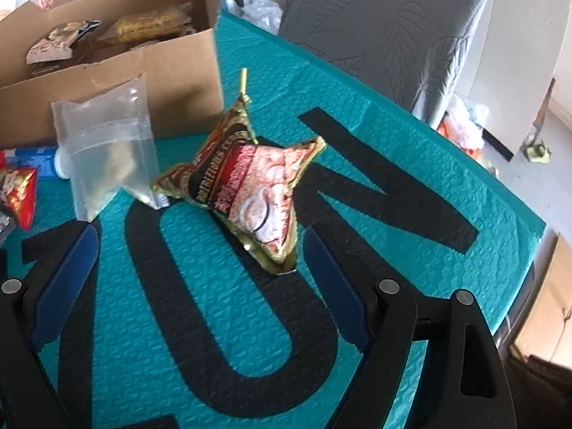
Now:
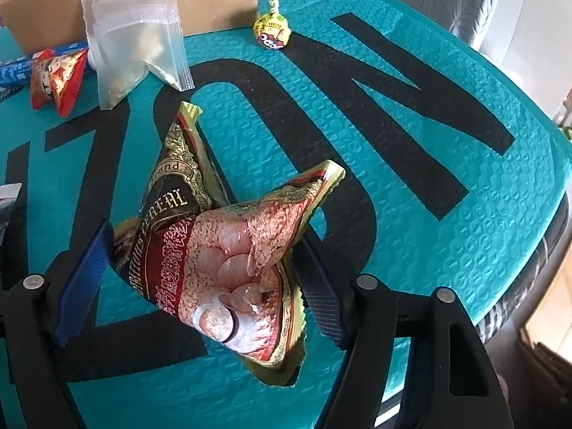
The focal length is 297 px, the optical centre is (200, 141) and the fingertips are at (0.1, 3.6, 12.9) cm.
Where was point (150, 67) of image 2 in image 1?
[123, 186]
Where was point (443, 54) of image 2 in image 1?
[410, 148]
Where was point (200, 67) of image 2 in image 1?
[170, 181]
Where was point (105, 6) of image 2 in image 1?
[76, 118]
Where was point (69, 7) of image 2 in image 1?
[37, 109]
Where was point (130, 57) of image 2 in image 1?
[104, 176]
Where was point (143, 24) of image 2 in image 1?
[117, 143]
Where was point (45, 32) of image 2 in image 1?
[12, 130]
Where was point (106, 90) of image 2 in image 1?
[82, 203]
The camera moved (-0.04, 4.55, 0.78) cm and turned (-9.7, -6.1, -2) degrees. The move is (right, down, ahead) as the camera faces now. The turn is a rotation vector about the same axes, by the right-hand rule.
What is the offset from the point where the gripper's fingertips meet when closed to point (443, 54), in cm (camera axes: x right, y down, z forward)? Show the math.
Same point in image 1: (410, 148)
Lens distortion: too large to triangulate
Estimated depth ≈ 15.6 cm
Right of the camera ≈ 17.8 cm
Down from the camera ≈ -6.4 cm
Offset = (right, down, depth) - fingertips = (17.8, -6.4, 15.6) - (0.1, 3.6, 12.9) = (17.7, -10.0, 2.7) cm
Would the fingertips close on that exact spot? no
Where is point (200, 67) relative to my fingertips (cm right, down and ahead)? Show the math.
Same point in image 1: (170, 181)
Lens distortion: small
With the camera's turn undone = (170, 181) rotated by (9.7, 6.1, 2) degrees = (201, 130)
Disparity in y = 130 - 67 = 63 px
Pixels from centre = 130 - 141 = -11 px
Depth = (focal length · move down - pixels from centre · move ahead) / disparity = (297 · 4.55 - (-11) · 0.78) / 63 = (1351.35 - (-8.58)) / 63 = 1359.93 / 63 = 21.6 cm
Right of the camera = (x - centre x) · depth / focal length = (200 - 200) · 21.6 / 297 = 0.0 cm
Down from the camera = (y - centre y) · depth / focal length = (67 - 141) · 21.6 / 297 = -5.4 cm
Offset = (right, down, depth) - fingertips = (0.0, -5.4, 21.6) - (0.1, 3.6, 12.9) = (-0.1, -9.0, 8.7) cm
Would the fingertips close on that exact spot? no
